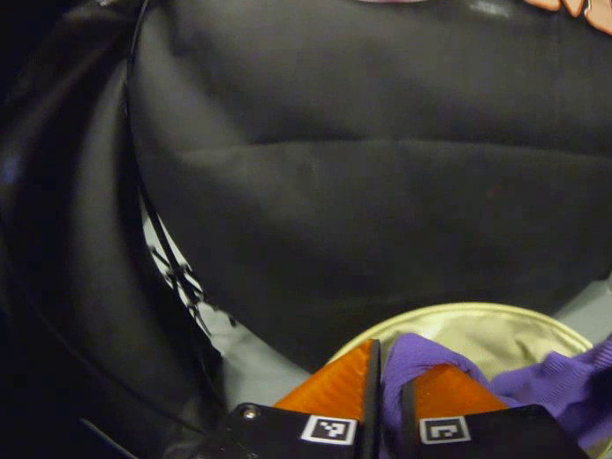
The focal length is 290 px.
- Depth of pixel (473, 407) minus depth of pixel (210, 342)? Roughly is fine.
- approx. -65 centimeters
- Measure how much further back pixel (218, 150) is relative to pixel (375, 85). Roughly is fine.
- approx. 5 centimeters
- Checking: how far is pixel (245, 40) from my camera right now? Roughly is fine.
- approx. 34 centimeters
